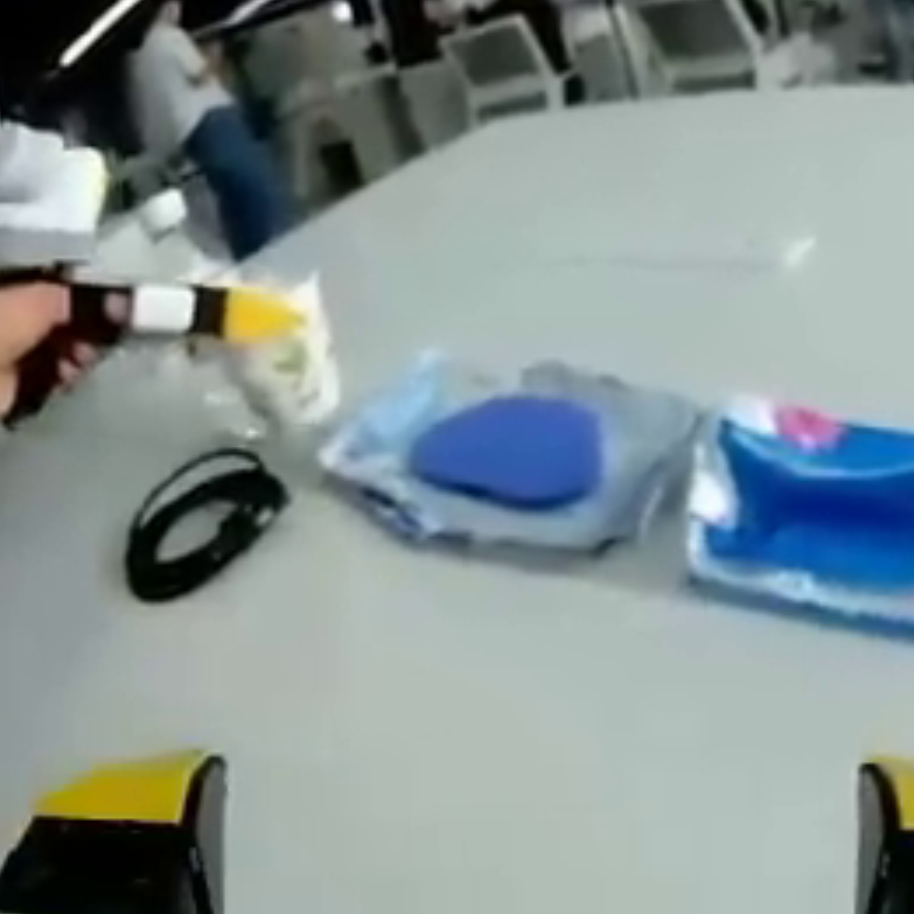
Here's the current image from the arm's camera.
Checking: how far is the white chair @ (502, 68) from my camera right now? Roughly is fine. 299 cm
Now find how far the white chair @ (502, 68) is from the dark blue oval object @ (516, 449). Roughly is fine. 310 cm
